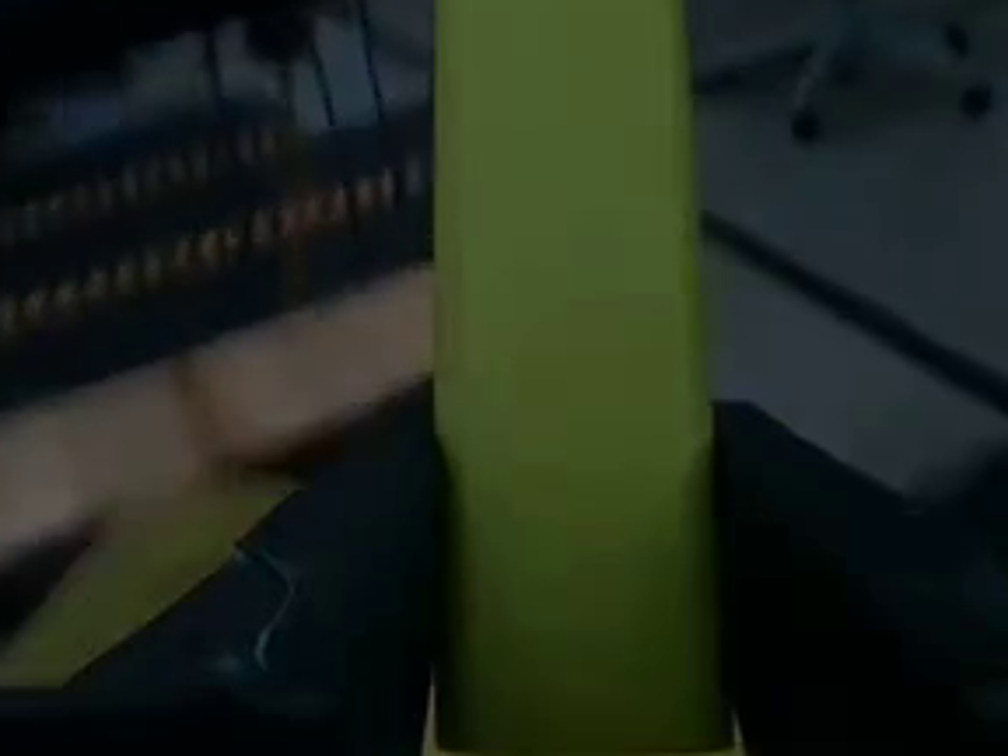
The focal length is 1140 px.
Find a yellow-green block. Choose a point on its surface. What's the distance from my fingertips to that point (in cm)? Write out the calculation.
Where the fingertips would meet: at (575, 449), depth ≈ 10.9 cm
Yellow-green block: at (568, 386), depth ≈ 10.0 cm
Ahead = object depth - fingertip depth = 10.0 - 10.9 = -0.9 cm
Right of the fingertips ≈ -0.1 cm
Down from the fingertips ≈ -0.7 cm
Straight-line distance = sqrt(ahead^2 + right^2 + down^2) = sqrt((-0.9)^2 + (-0.1)^2 + (-0.7)^2) = 1.1 cm
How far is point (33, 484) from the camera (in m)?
0.42
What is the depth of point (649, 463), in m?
0.10
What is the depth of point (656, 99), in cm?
10.6
